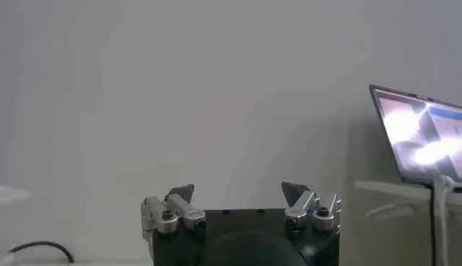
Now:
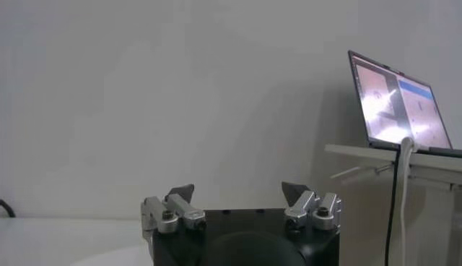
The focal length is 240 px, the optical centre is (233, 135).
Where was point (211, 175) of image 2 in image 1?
hidden
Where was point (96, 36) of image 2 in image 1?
[137, 98]
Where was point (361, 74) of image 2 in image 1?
[384, 106]
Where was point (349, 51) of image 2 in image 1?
[371, 86]
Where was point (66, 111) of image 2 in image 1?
[113, 165]
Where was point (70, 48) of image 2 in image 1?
[116, 111]
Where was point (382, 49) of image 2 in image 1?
[406, 76]
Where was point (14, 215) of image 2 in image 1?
[73, 260]
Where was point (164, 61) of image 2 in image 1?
[194, 113]
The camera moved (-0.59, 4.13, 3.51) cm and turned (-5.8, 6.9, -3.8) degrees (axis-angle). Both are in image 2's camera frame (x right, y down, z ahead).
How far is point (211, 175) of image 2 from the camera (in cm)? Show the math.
Match in image 1: hidden, so can't triangulate
Depth by eye ≈ 55.7 cm
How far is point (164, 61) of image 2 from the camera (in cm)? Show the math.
Match in image 1: (194, 113)
Lens distortion: small
Without the rotation = (194, 113) rotated by (5.8, -6.9, 3.8) degrees = (165, 84)
Shift in y = 84 - 61 = 23 px
Pixels from centre = 84 - 135 = -51 px
Depth = (focal length × move down - pixels from centre × move ahead) / shift = (240 × 4.13 - (-51) × 3.51) / 23 = (991.2 - (-179.01)) / 23 = 1170.21 / 23 = 50.9 cm
